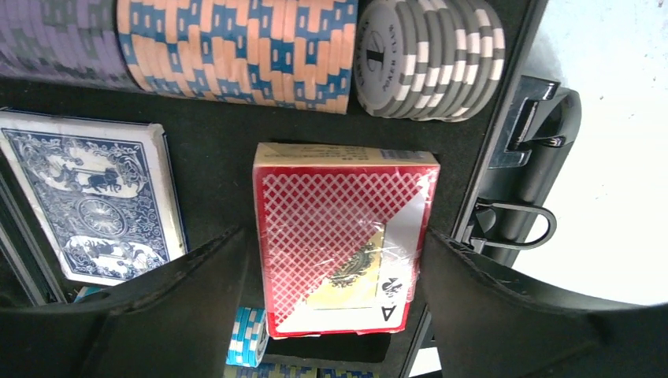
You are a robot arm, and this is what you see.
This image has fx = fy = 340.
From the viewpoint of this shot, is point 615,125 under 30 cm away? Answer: Yes.
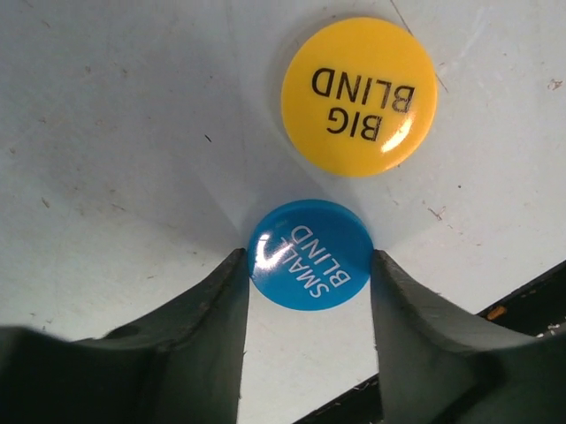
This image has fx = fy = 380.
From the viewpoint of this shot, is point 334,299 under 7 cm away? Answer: No.
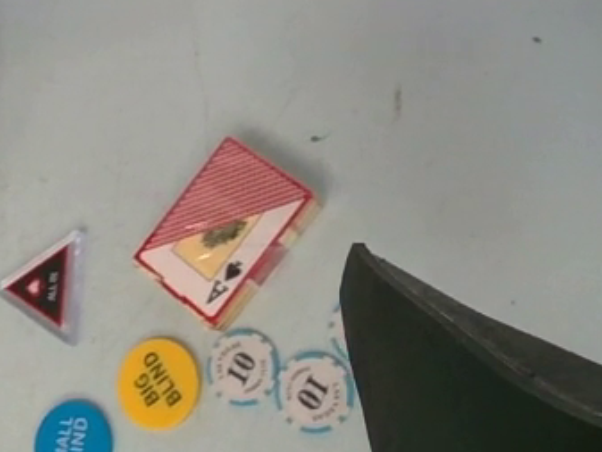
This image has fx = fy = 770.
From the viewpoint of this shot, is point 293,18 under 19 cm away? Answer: No.
